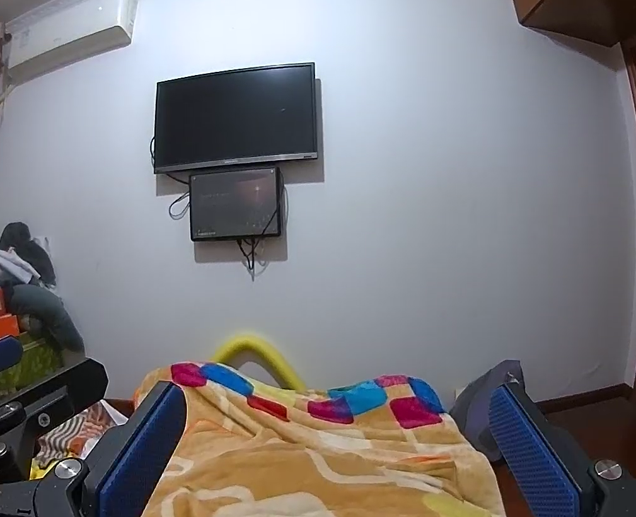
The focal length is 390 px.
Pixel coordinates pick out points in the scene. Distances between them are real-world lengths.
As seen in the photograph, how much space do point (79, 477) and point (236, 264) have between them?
1.619 metres

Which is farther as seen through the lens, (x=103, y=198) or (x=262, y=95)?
(x=103, y=198)

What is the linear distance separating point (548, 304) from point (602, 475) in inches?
74.25

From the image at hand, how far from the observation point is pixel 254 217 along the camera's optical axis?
5.186 feet

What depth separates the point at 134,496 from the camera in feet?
0.291

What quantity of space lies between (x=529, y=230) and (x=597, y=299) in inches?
22.67

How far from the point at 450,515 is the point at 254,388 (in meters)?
0.681

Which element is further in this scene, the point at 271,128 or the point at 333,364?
the point at 333,364

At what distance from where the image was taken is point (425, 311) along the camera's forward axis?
1656 millimetres

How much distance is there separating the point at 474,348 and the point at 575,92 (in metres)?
1.439

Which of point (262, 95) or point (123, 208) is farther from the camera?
point (123, 208)

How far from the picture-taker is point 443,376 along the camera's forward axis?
1670mm

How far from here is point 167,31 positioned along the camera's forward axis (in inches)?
63.84

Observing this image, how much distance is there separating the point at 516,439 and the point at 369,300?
5.133 ft

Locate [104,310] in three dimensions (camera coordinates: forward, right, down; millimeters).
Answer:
(1697, -1047, 240)

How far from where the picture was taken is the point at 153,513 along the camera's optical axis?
0.431 meters

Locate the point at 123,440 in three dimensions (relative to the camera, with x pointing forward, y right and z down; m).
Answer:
(0.098, -0.059, 0.054)

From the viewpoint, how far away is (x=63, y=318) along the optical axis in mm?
1596

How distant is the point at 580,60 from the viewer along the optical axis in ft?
5.127

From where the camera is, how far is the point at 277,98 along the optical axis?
5.090 ft

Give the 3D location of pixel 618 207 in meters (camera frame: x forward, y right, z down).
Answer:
(1.603, 1.579, -0.297)
